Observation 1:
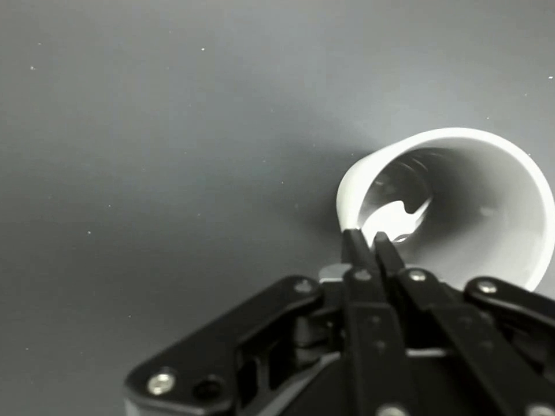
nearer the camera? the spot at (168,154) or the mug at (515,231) The mug at (515,231).
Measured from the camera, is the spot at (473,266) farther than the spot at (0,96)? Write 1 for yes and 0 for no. 0
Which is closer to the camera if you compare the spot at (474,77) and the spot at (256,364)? The spot at (256,364).
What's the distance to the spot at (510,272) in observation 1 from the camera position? ~0.201 metres.
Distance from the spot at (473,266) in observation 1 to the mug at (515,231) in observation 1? ~0.033 metres.
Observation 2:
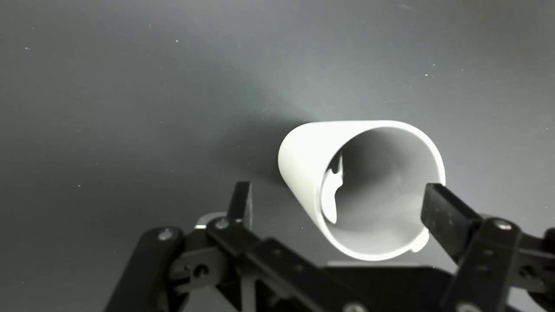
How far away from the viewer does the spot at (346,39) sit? ~0.300 metres.
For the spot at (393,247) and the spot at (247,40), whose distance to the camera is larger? The spot at (247,40).
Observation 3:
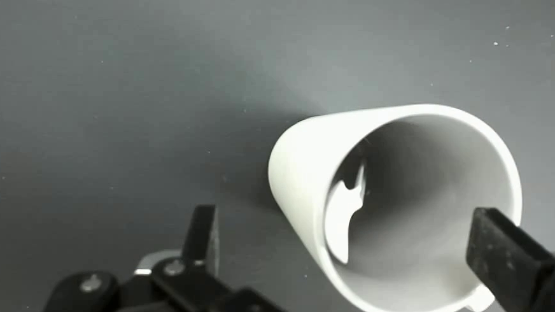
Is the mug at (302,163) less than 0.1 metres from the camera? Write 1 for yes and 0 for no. 0
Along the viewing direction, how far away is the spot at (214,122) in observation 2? ~0.283 metres.
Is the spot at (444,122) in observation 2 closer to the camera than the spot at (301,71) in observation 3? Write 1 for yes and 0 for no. 0
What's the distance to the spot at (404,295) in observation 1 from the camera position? ~0.120 metres.
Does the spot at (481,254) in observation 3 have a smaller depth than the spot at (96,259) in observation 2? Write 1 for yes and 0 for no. 1
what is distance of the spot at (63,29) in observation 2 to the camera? ~0.245 metres.
